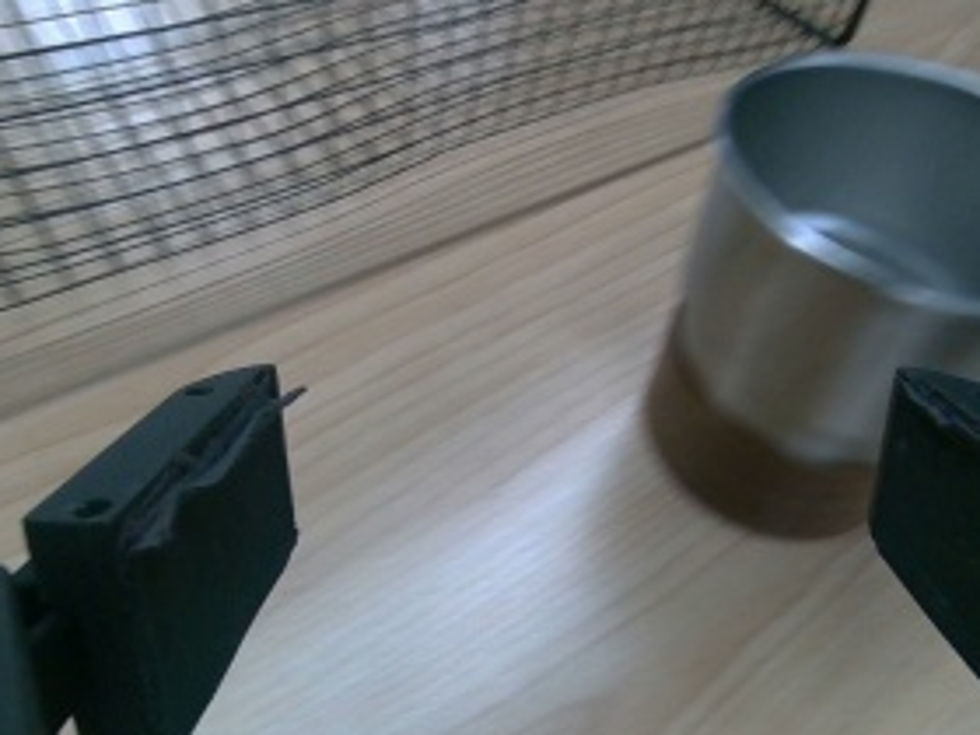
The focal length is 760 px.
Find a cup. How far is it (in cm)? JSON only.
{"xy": [876, 278], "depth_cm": 12.0}
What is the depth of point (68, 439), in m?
0.184
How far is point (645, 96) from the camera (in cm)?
30.1
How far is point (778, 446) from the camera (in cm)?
15.9
